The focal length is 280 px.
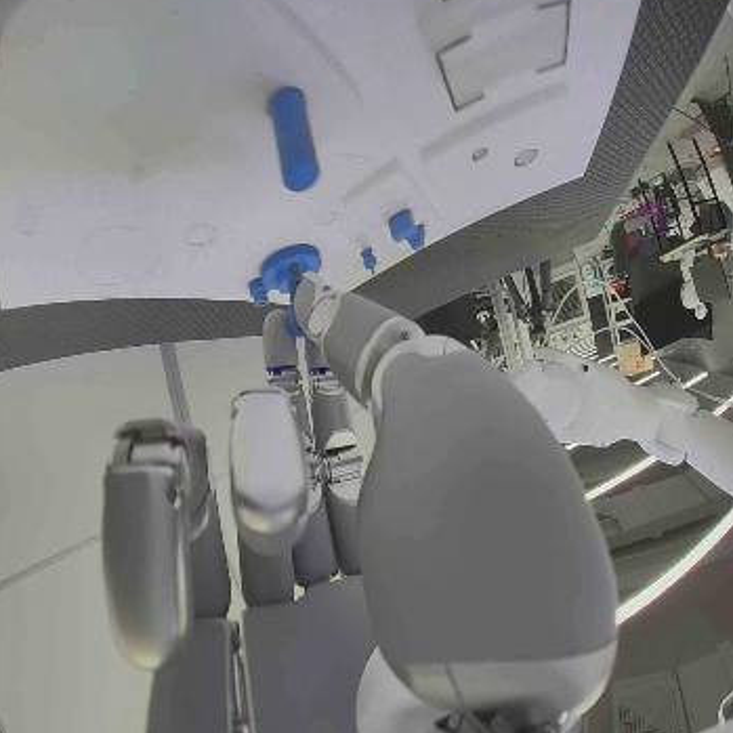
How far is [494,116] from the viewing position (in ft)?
0.515

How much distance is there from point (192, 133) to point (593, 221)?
58.8 cm

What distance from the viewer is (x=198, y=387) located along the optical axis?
1016mm

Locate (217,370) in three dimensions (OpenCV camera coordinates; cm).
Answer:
(-60.9, 0.4, 107.3)

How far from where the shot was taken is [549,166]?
22.5cm

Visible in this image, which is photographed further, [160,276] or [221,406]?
[221,406]

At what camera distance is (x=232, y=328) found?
0.391 meters

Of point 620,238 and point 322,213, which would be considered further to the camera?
point 620,238

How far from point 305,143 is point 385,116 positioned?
0.240 feet

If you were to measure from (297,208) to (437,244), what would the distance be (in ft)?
0.721

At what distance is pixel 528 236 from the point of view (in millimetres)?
411

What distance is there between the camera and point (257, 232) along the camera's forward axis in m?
0.218

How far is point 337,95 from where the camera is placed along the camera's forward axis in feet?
0.422

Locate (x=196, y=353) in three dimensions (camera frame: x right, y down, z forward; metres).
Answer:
(-0.676, -0.052, 1.021)

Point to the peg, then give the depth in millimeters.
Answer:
(295, 137), 107 millimeters

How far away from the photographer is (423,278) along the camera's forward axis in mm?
494

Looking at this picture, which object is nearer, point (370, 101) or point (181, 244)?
point (370, 101)

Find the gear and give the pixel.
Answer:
(284, 274)

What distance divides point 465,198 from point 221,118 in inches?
8.83
